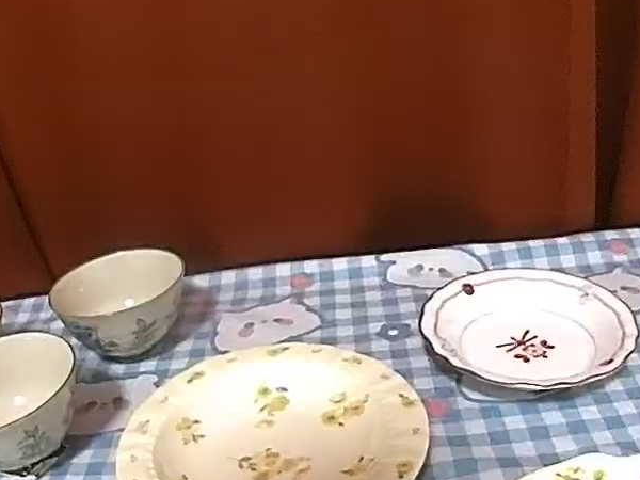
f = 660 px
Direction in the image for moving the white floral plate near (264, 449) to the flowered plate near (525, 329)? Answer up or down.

up

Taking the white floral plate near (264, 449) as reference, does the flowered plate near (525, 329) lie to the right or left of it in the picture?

right

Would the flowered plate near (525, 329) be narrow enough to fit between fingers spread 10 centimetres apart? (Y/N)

N

